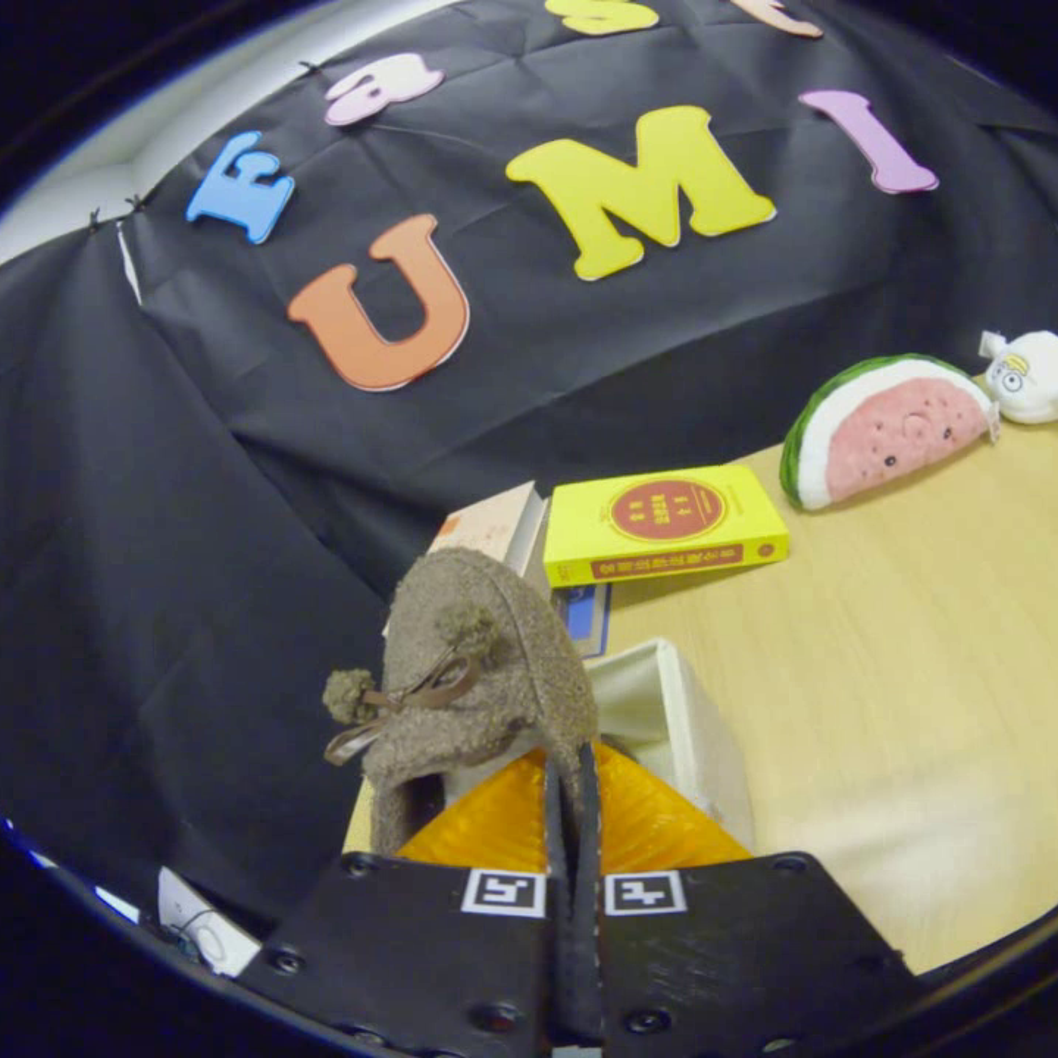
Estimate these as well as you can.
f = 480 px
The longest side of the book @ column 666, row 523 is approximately 271 millimeters.
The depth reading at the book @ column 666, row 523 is 525 millimeters.
